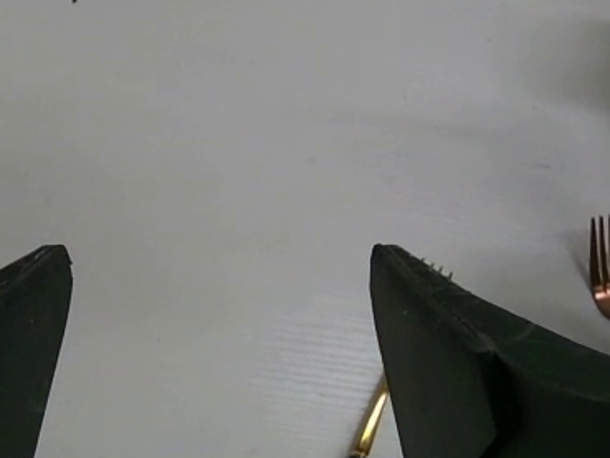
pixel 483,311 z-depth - 10.4 cm
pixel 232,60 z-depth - 40.8 cm
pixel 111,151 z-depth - 36.8 cm
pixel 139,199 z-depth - 36.0 cm
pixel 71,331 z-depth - 32.6 cm
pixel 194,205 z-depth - 36.5 cm
